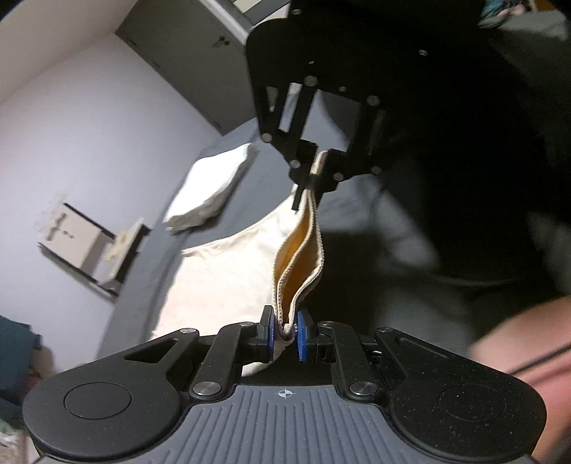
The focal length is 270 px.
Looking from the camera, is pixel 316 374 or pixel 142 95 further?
pixel 142 95

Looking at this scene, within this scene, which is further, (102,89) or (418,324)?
(102,89)

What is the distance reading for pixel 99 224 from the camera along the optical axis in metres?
1.500

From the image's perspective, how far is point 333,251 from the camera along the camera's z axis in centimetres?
29.7

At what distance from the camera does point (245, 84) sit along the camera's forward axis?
95.07 inches

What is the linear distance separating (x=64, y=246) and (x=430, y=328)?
6.183ft

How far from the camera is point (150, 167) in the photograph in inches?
80.75

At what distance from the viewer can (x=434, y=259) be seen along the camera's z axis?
21.5 centimetres

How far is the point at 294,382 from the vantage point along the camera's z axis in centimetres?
22.9

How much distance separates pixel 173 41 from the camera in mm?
2011

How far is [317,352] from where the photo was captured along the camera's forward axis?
0.100m

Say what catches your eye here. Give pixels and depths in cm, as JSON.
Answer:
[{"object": "grey bed", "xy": [360, 210], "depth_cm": 30.7}]

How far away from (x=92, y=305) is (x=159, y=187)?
3.768ft

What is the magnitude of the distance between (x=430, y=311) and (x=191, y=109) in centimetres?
316.3

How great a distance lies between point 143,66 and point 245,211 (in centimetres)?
293.0

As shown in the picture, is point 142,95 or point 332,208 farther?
point 142,95

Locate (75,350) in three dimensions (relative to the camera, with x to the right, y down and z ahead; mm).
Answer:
(-1347, 625, 1248)

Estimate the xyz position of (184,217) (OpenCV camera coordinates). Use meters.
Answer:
(-0.222, -0.078, 0.560)
